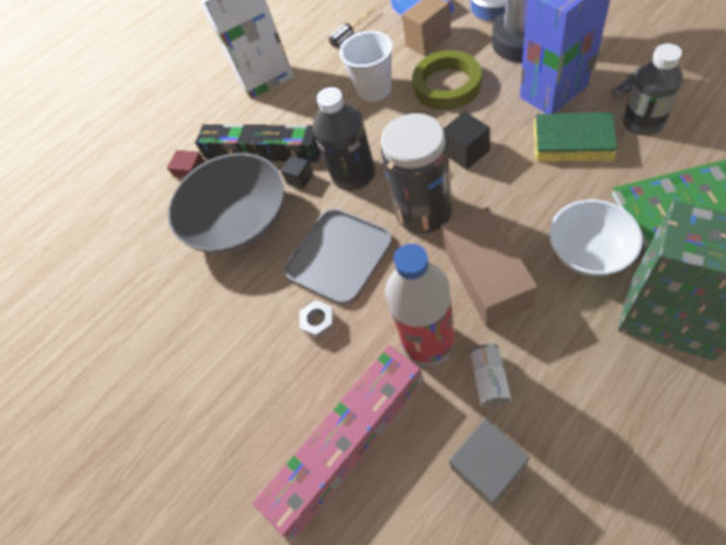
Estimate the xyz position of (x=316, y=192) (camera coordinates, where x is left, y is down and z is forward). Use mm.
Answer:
(67, -116, 775)

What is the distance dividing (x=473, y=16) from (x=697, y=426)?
0.728m

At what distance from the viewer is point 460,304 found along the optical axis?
25.35 inches

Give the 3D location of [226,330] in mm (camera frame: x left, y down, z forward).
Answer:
(172, 74, 689)

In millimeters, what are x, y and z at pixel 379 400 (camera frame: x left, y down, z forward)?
(-18, 135, 562)

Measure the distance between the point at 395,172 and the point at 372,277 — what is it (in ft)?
0.487

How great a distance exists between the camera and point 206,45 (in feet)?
3.274

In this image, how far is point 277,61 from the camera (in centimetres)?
87.2

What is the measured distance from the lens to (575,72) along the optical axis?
72.8 cm

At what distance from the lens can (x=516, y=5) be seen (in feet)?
2.522

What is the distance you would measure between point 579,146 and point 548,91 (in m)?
0.099

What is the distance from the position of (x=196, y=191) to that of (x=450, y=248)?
0.380m

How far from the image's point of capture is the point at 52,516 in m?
0.614

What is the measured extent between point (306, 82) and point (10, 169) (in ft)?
1.672

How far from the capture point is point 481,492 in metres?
0.493

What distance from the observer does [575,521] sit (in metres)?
0.508

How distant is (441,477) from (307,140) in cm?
49.1

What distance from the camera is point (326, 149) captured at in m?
0.698
